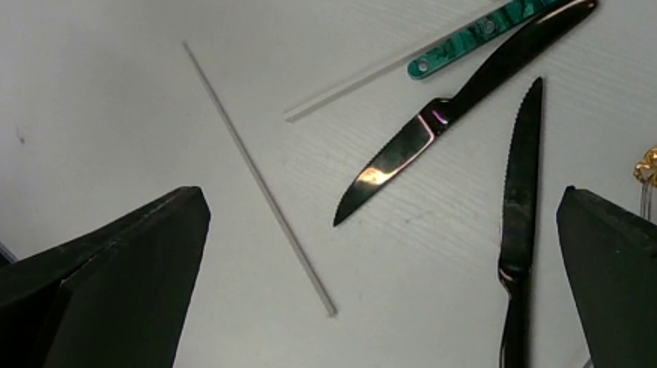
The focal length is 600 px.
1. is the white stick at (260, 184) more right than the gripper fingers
No.
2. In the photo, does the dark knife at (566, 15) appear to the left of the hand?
No.
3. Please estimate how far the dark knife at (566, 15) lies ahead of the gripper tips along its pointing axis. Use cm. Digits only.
15.4
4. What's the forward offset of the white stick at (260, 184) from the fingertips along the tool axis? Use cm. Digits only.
16.4
